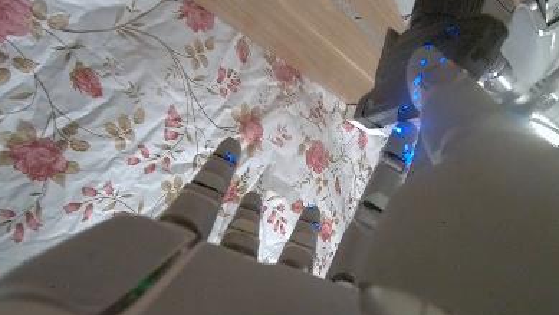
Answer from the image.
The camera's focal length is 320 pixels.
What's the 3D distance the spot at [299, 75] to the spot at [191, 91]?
Best guess: 0.263 m.
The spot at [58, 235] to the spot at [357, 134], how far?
Somewhere around 0.711 m.
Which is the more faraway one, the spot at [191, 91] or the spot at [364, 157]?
My answer is the spot at [364, 157].
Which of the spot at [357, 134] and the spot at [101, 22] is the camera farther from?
The spot at [357, 134] sits farther back.
